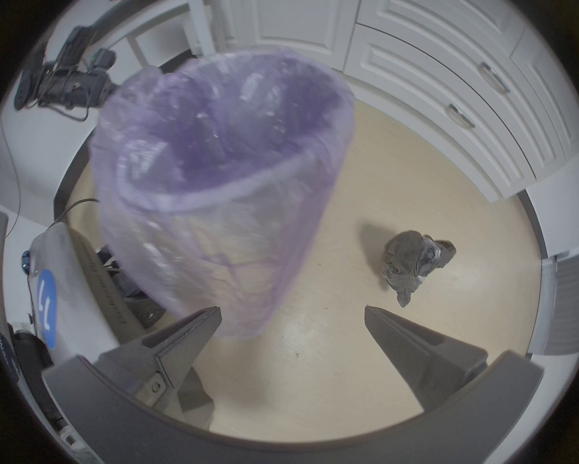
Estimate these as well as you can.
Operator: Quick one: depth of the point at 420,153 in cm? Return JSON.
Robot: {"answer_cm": 39}
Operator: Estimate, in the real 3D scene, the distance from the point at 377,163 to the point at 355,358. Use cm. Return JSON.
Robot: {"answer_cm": 47}
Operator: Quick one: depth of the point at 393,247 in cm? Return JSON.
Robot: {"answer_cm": 21}
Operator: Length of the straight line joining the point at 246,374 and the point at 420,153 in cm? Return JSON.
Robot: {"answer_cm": 77}
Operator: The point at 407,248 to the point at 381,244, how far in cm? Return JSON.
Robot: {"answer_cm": 14}
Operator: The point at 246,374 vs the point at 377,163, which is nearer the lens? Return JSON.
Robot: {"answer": "point at 246,374"}
